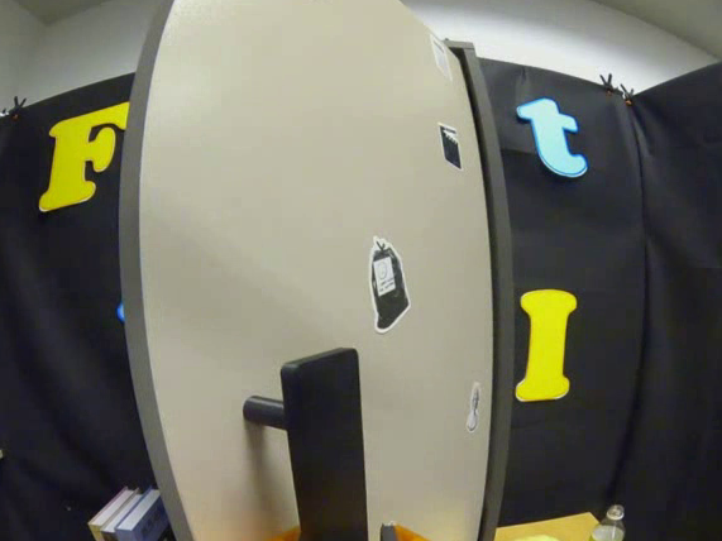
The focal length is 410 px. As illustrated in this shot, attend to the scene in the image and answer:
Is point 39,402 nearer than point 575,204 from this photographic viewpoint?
Yes

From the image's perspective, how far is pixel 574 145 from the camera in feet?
2.950

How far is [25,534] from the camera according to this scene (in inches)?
21.88

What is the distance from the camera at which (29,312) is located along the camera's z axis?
70.2 cm

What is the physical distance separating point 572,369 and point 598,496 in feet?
1.419

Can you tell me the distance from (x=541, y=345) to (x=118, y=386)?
908 mm

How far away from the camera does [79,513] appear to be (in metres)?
0.643

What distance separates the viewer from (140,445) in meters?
0.703

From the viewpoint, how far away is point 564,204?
0.882 m

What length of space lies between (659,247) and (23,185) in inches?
61.91

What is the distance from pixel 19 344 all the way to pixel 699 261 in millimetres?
1600

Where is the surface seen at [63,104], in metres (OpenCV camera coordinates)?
(-0.737, -0.554, 0.779)

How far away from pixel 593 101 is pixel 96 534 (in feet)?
4.899

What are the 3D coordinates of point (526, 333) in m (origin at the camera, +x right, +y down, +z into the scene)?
(0.355, 0.140, 0.827)

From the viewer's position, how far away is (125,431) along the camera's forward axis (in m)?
0.703

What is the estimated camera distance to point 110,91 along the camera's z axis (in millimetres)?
797

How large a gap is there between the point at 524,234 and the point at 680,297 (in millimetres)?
462

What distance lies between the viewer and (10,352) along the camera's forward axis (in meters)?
0.676

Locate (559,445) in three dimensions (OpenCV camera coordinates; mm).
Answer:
(475, 444, 806)
